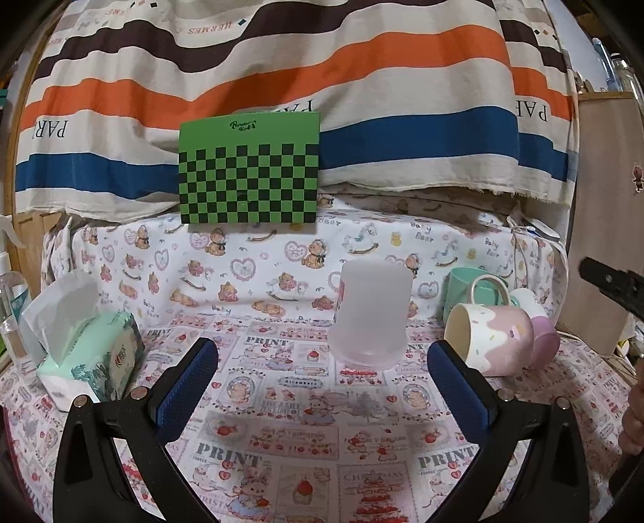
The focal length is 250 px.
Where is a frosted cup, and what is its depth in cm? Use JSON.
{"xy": [367, 336], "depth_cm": 24.7}
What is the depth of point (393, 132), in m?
0.292
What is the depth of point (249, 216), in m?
0.277
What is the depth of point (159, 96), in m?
0.259
